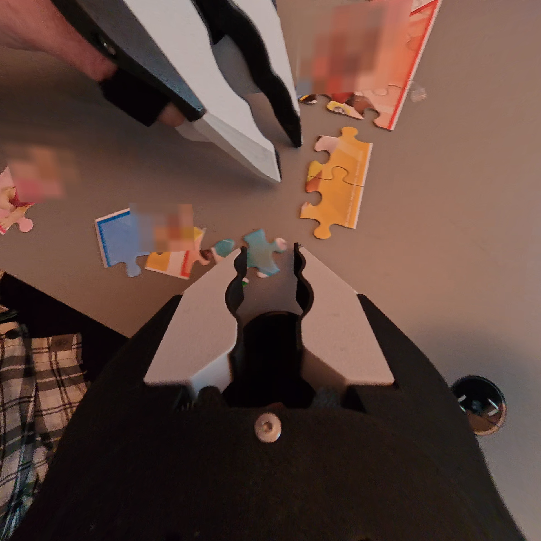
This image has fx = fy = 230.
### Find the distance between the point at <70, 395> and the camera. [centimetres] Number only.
27.2

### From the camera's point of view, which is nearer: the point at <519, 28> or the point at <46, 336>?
point at <519, 28>

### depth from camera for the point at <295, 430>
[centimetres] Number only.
4.9

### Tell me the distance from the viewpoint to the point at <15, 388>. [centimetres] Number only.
24.8

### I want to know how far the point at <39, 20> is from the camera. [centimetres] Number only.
8.7

